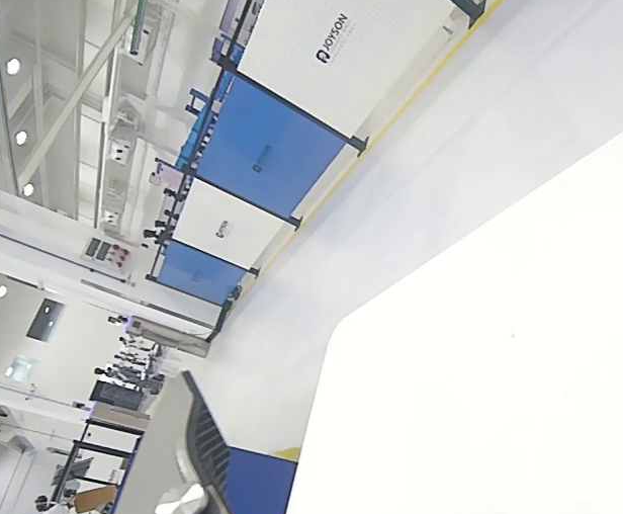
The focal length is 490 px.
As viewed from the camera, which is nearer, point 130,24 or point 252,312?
point 130,24

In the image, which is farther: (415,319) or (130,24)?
(130,24)

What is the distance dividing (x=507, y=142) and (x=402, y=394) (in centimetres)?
175.3

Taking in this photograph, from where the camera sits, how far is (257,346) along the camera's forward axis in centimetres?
477.2

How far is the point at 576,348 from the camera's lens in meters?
0.37

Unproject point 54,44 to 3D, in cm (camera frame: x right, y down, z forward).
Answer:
(-239.3, -201.2, 552.7)

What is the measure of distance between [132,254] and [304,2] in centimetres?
371.7

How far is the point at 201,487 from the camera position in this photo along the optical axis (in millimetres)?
86

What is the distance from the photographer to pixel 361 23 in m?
3.36

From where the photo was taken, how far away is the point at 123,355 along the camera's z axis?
20.803 ft

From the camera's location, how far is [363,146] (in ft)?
14.06

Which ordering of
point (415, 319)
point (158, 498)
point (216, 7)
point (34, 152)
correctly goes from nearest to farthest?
point (158, 498), point (415, 319), point (216, 7), point (34, 152)

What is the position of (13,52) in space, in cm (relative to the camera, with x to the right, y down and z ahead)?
(-269.2, -187.0, 537.4)

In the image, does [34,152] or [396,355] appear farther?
[34,152]

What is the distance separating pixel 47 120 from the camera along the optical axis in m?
6.14

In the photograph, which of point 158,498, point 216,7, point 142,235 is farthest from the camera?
point 142,235

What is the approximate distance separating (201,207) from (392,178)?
8.981ft

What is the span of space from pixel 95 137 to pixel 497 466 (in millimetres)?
6422

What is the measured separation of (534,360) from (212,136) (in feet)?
14.53

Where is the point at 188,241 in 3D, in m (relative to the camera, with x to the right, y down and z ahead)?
(-1.314, -0.175, 6.057)

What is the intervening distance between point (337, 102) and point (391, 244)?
63.62 inches

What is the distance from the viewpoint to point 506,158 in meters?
2.01

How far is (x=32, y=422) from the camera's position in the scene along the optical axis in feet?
20.18
